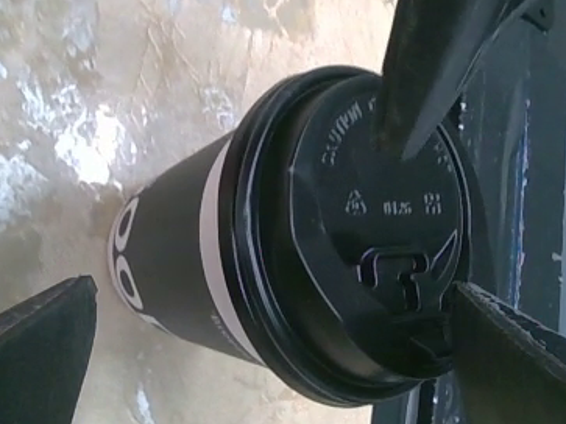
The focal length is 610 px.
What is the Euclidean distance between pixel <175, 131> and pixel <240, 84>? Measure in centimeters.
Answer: About 4.2 cm apart.
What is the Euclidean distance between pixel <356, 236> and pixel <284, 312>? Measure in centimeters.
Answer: About 2.5 cm apart.
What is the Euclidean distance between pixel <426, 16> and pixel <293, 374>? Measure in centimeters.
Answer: About 9.0 cm apart.
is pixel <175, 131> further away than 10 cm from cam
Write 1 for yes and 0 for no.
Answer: 1
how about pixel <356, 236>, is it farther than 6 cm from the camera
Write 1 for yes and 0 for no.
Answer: 1
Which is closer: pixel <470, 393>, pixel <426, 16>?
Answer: The closer one is pixel <426, 16>.
